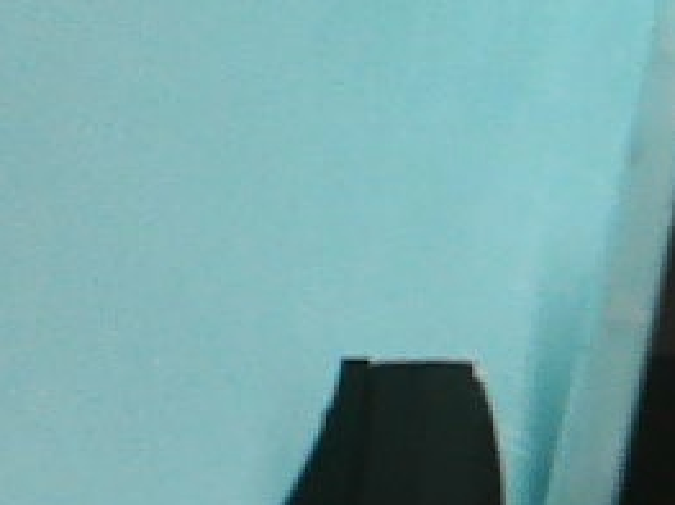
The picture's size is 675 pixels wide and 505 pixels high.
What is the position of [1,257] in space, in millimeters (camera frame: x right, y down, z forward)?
(-55, 0, 225)

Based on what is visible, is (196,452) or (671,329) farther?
(671,329)

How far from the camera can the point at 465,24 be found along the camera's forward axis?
207 millimetres

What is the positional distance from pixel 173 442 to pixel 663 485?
12.8 centimetres

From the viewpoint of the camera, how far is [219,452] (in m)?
0.21

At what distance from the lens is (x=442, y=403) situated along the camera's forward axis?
0.11 meters

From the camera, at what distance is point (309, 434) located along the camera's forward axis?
0.21 meters

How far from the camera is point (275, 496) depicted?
209 mm

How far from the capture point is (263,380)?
21.3 cm

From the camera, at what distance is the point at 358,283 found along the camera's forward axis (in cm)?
20.9

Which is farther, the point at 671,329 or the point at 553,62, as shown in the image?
the point at 671,329

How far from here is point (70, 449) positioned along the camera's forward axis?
220 mm

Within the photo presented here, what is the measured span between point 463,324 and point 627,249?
0.10 metres

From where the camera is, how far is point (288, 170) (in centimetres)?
21.2

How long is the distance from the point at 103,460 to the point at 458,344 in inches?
2.35

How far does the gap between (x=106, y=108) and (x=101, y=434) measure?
0.05 m

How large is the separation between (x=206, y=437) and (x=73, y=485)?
23 millimetres

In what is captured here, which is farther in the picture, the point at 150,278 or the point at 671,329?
the point at 671,329

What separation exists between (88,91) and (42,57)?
0.035ft

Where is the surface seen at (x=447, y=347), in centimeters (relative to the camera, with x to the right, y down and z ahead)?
(1.8, 1.5, 20.7)

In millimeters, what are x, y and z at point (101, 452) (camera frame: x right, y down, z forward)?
(-37, 32, 218)
